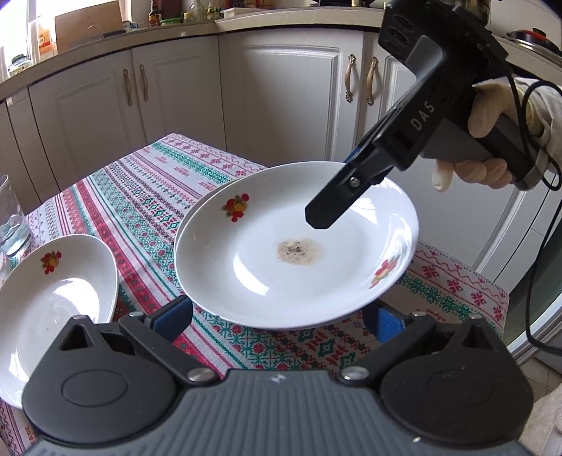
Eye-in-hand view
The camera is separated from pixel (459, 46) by 9.3 cm.
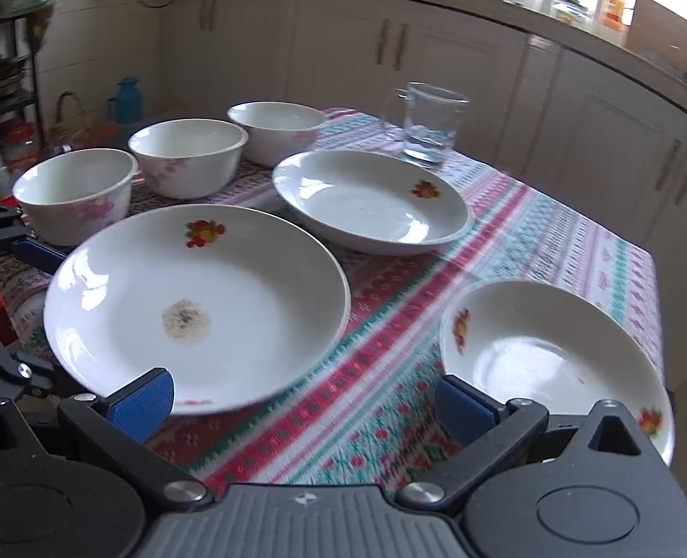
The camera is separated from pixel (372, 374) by 23.6 cm.
